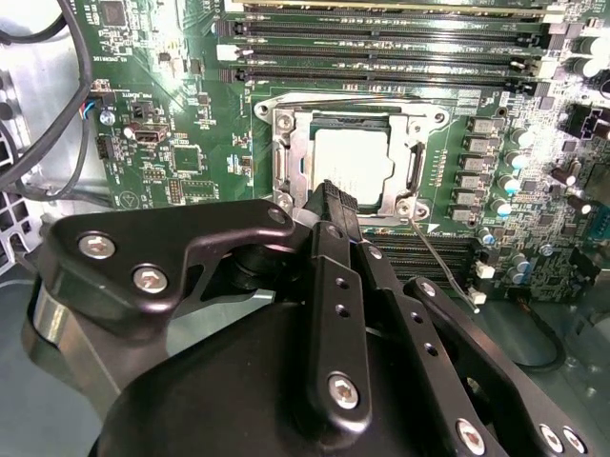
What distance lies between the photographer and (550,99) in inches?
7.54

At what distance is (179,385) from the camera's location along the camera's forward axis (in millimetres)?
62

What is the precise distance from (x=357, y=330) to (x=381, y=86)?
0.147 meters

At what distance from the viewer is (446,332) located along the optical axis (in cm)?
10.3

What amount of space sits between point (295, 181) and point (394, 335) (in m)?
0.132

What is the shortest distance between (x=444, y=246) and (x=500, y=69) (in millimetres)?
103

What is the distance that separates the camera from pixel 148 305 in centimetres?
6.8

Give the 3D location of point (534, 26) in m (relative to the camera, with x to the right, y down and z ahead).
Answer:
(0.107, -0.093, 0.174)

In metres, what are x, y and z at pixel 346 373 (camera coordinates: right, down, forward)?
(0.008, 0.027, 0.069)

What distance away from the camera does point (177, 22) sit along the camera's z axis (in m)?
0.184

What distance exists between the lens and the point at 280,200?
0.220 metres

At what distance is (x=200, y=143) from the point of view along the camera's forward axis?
21.3cm

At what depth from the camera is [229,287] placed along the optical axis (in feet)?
0.365

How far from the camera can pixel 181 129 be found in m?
0.209

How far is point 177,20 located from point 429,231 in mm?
180

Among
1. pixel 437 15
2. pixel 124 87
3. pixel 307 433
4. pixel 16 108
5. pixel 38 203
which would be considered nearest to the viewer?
pixel 307 433

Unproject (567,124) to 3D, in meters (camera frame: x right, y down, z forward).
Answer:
(0.140, -0.054, 0.198)

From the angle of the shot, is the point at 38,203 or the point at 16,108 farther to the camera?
the point at 38,203

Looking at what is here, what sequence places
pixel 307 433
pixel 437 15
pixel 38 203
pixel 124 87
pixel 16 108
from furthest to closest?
pixel 38 203, pixel 16 108, pixel 124 87, pixel 437 15, pixel 307 433

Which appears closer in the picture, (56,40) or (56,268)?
(56,268)

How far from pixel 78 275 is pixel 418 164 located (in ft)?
0.590

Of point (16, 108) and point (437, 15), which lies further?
point (16, 108)

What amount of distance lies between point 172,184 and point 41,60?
0.097 m
